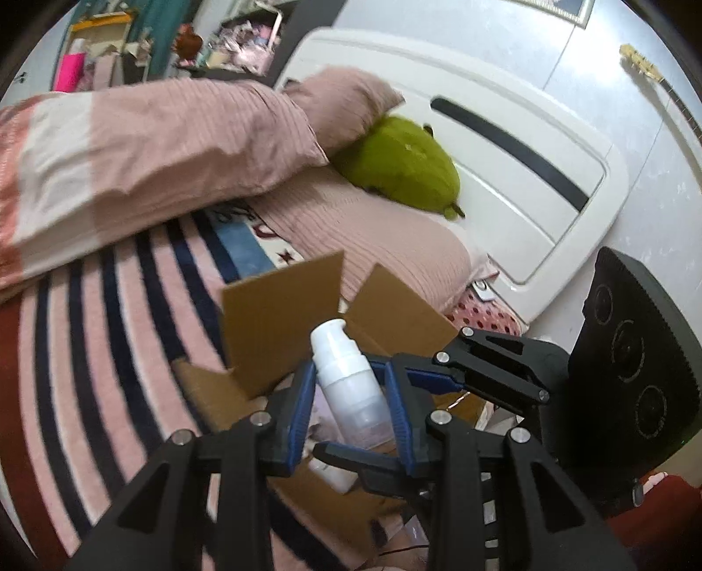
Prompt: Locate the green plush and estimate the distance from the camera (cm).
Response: [404, 166], 56.5 centimeters

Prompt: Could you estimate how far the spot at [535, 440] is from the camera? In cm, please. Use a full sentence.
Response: The z-distance from the camera to the spot at [535, 440] is 6.1 centimeters.

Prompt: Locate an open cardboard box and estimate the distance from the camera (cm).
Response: [281, 316], 21.8 centimeters

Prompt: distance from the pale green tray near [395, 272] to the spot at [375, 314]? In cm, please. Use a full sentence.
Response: I don't see any pale green tray in this image.

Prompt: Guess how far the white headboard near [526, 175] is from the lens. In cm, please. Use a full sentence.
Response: Along the camera's viewing axis, the white headboard near [526, 175] is 54.0 centimeters out.

